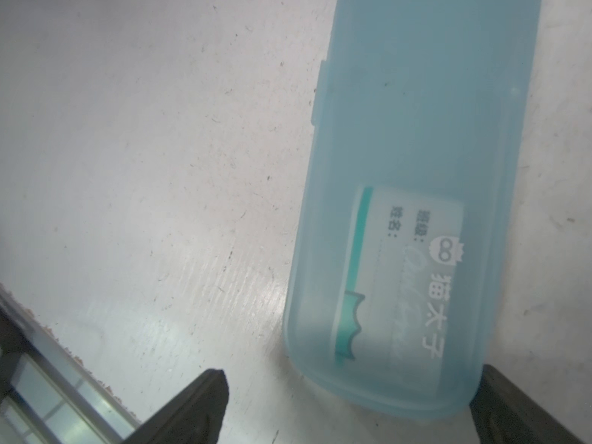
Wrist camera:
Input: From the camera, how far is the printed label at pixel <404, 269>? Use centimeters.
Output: 9.7 centimeters
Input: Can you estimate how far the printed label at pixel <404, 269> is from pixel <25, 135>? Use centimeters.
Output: 25.4 centimeters
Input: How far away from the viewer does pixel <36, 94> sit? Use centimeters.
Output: 19.4 centimeters
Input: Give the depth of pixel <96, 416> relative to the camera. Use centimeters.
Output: 15.2 centimeters
